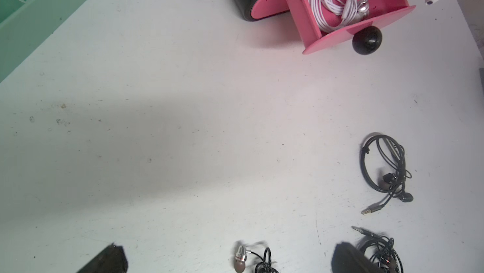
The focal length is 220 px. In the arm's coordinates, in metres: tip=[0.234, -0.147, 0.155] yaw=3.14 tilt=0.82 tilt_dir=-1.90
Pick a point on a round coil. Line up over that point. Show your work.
Round coil: at (382, 167)
Going straight down, the gripper lands at: (185, 223)
Offset right in the image ≈ 0.288 m
Offset up in the image ≈ 0.062 m
Image right, in the arm's axes = (cos(yaw), sin(yaw)) = (cos(3.14), sin(3.14)) = (-1.000, 0.002)
Image up, in the arm's axes = (-sin(yaw), cos(yaw)) = (-0.002, -1.000)
Move = offset right · image right + offset up · image up = 0.288 · (-1.000, 0.002) + 0.062 · (-0.002, -1.000) = (-0.288, -0.061) m
Goal = tip + move = (0.234, -0.147) + (-0.288, -0.061) = (-0.054, -0.208) m
Length of the move = √((-0.288)² + (-0.061)²) = 0.294 m
Lined up already (within 0.02 m)? 0.294 ≥ 0.02, so no
